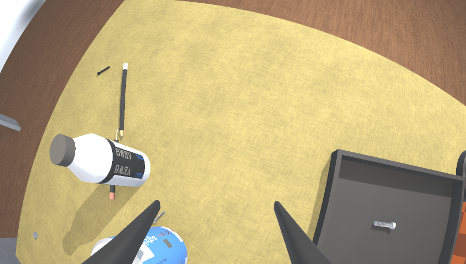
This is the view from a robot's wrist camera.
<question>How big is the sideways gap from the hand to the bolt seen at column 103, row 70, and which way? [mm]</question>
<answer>Left 240 mm</answer>
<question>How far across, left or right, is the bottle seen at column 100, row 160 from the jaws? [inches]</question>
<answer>Left 5 in</answer>
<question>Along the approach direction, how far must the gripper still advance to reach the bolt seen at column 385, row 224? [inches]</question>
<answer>Approximately 2 in</answer>
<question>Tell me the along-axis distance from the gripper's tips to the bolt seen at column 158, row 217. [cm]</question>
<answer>Approximately 12 cm</answer>
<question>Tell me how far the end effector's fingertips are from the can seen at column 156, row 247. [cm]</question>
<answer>Approximately 11 cm</answer>
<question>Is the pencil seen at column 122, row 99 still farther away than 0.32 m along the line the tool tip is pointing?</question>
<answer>No</answer>
